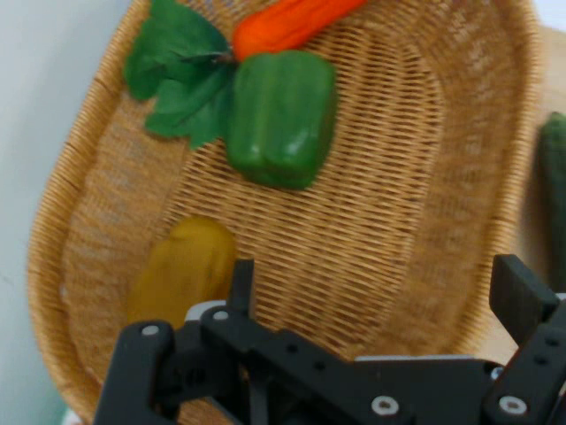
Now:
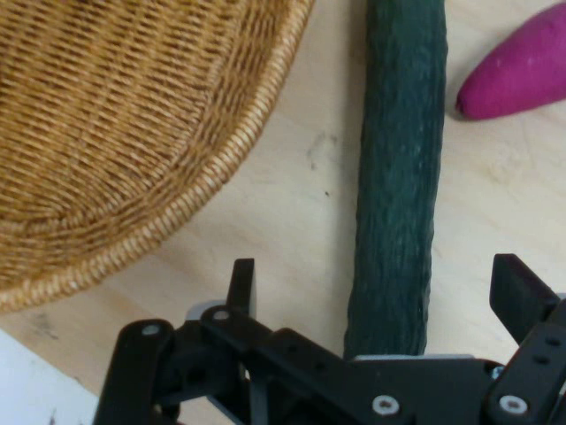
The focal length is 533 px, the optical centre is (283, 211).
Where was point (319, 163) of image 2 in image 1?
hidden
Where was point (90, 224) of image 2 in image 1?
hidden
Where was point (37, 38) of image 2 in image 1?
[260, 228]
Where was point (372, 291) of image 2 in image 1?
out of view
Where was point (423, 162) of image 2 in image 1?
out of view
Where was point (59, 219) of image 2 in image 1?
hidden
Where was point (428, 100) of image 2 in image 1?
out of view
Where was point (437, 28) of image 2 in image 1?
out of view
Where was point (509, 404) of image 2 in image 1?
on the gripper
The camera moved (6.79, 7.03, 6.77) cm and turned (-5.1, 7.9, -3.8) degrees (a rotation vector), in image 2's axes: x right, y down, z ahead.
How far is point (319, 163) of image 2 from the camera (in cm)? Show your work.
Same point in image 1: hidden, so can't triangulate
Estimated depth ≈ 27.8 cm
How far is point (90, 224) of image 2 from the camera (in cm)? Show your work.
Same point in image 1: hidden, so can't triangulate
Estimated depth ≈ 26.7 cm
